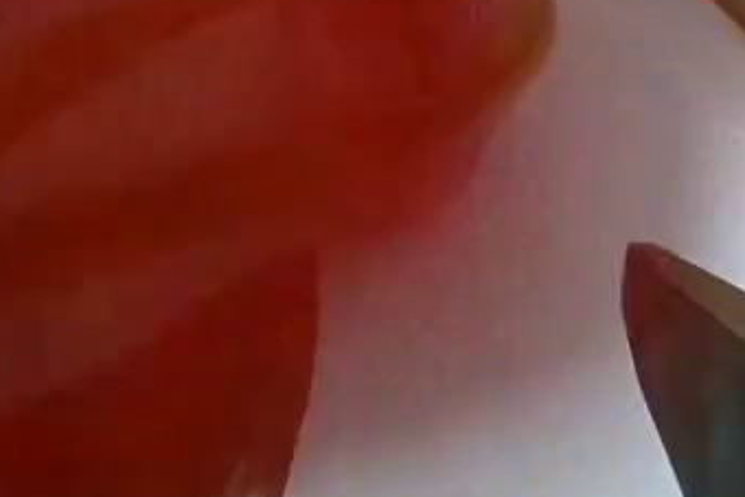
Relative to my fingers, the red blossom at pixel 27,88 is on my left.
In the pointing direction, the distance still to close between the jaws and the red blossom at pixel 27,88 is 0.129 metres.
